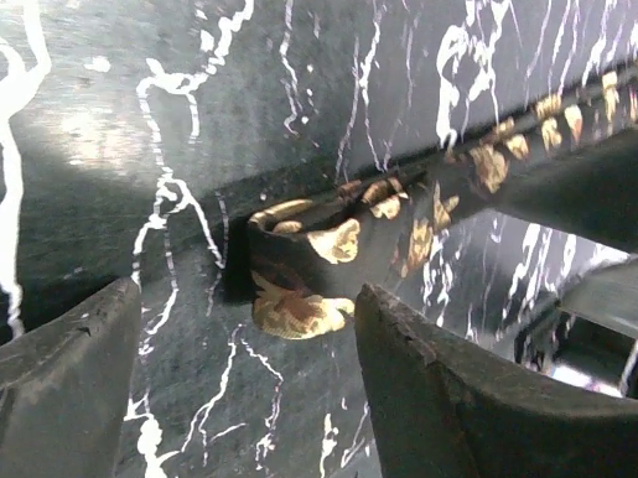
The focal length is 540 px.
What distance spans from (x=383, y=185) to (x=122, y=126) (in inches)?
4.06

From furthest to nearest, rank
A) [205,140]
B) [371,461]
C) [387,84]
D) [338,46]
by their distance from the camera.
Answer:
1. [371,461]
2. [387,84]
3. [338,46]
4. [205,140]

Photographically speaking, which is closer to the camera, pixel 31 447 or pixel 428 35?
pixel 31 447

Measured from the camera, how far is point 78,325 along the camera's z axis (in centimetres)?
10.2

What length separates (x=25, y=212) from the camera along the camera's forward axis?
0.117 m

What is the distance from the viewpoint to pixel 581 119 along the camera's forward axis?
0.352 metres

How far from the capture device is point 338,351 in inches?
9.63

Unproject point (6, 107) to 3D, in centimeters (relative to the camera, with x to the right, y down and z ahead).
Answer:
(-6.7, -2.8, 10.7)

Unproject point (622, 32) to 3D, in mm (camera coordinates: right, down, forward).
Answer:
(218, -149, 409)

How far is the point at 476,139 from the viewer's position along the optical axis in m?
0.279

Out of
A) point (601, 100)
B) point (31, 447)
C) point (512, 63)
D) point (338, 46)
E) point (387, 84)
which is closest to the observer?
point (31, 447)

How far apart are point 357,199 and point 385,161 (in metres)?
0.049

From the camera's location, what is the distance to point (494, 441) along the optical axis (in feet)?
0.223

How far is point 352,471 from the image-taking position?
0.980 ft

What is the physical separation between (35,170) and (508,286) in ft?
1.133

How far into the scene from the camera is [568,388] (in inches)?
3.18

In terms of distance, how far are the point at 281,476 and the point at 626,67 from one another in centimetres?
40.0

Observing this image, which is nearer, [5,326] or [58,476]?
[58,476]

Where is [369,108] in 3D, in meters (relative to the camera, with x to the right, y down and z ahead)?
(0.019, -0.050, 0.205)

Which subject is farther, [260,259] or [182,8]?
[260,259]

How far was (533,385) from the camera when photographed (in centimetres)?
8.1

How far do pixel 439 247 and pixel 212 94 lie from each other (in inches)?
6.85

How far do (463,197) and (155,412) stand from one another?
0.163 m
